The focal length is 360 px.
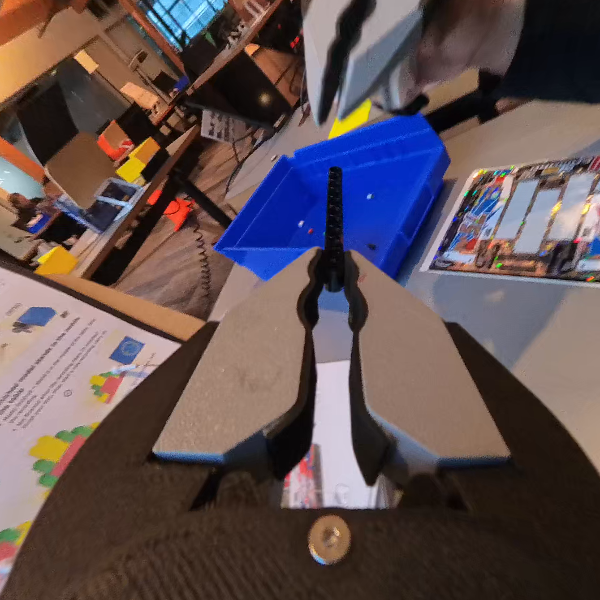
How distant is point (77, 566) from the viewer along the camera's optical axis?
2.17 inches

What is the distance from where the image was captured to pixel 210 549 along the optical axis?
2.02 inches

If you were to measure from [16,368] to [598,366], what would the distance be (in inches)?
19.99

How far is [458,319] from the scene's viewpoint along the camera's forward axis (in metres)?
0.333

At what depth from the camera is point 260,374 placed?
0.082m

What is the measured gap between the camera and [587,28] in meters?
0.215

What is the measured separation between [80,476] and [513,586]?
67 mm

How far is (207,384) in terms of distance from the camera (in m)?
0.081

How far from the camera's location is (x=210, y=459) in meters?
0.067

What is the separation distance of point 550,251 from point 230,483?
353mm

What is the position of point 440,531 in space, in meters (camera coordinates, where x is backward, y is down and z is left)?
(-0.050, 0.032, -0.020)

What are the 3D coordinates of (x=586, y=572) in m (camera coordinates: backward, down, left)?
(-0.047, 0.038, -0.040)

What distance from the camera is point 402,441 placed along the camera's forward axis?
2.60 inches

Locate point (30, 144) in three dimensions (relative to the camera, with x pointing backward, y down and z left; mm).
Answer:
(-1488, -604, 1022)

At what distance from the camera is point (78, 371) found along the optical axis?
0.402 meters

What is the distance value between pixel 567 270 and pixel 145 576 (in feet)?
1.149
